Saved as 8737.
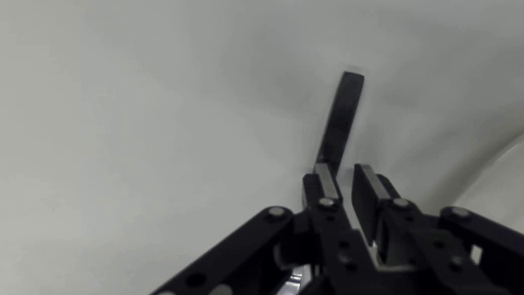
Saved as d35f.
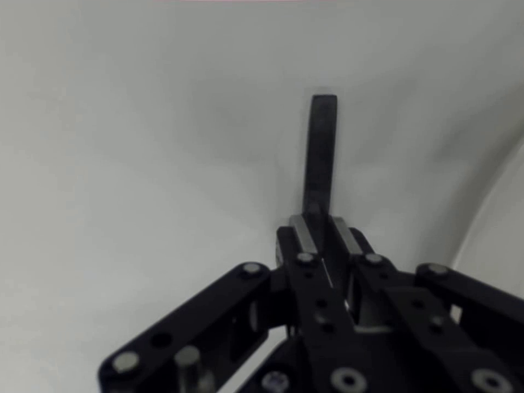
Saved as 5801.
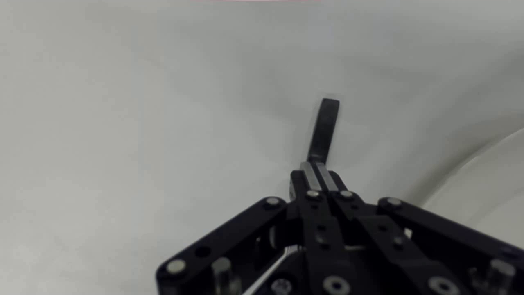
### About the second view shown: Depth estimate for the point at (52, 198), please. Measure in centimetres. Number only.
16.3

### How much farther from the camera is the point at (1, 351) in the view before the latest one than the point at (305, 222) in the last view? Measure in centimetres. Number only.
9.2

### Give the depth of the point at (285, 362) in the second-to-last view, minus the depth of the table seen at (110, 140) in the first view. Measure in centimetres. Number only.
-8.8

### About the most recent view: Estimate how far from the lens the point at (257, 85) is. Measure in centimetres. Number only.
16.6

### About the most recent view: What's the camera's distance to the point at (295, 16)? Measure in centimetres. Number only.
15.5

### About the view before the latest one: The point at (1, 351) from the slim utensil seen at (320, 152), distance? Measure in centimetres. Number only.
19.2

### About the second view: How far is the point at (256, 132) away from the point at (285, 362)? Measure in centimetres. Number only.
9.7

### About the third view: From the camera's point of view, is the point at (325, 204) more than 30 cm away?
no

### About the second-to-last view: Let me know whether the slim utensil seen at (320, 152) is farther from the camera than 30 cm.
no

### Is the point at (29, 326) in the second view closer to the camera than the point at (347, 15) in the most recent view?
no

